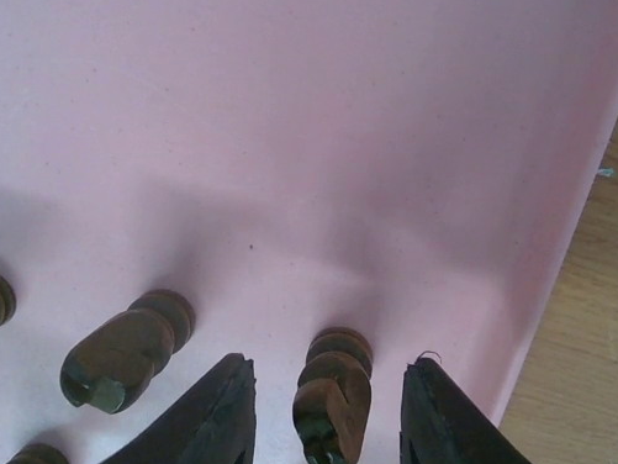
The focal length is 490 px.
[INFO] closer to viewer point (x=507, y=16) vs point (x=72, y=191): point (x=507, y=16)
